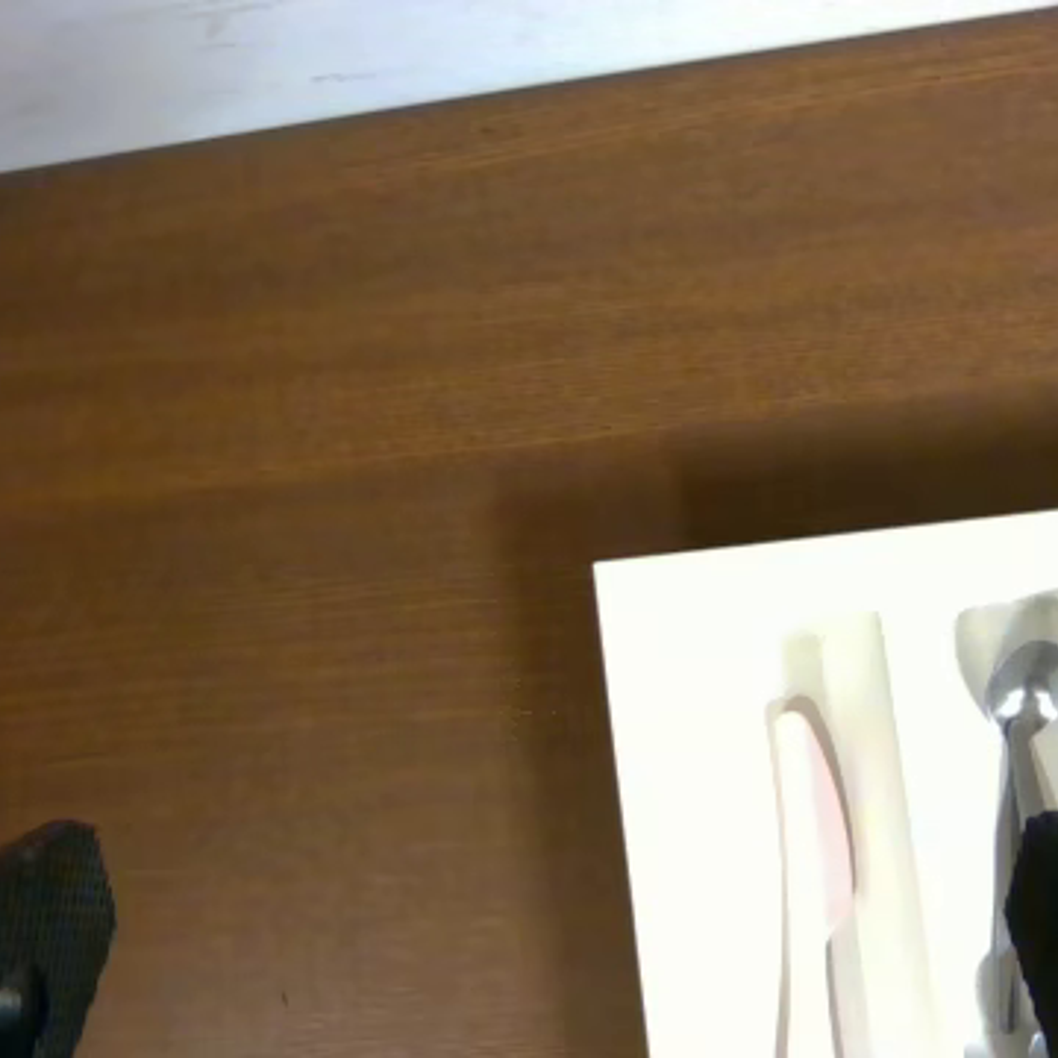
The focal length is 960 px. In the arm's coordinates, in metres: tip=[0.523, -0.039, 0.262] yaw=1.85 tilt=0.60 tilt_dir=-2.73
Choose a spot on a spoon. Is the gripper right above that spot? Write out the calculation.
Spoon: at (1030, 680)
Going straight down, the gripper lands at: (625, 723)
Gap right in the image ≈ 0.146 m
Gap up in the image ≈ 0.014 m
Image right, in the arm's axes = (cos(yaw), sin(yaw)) = (cos(1.85), sin(1.85)) = (-0.276, 0.961)
Image up, in the arm's axes = (-sin(yaw), cos(yaw)) = (-0.961, -0.276)
Move = gap right × image right + gap up × image up = 0.146 × (-0.276, 0.961) + 0.014 × (-0.961, -0.276) = (-0.054, 0.136) m
Goal = tip + move = (0.523, -0.039) + (-0.054, 0.136) = (0.469, 0.097) m
Distance to move = √((-0.054)² + 0.136²) = 0.146 m
Lined up (within 0.02 m)? 0.146 ≥ 0.02, so no
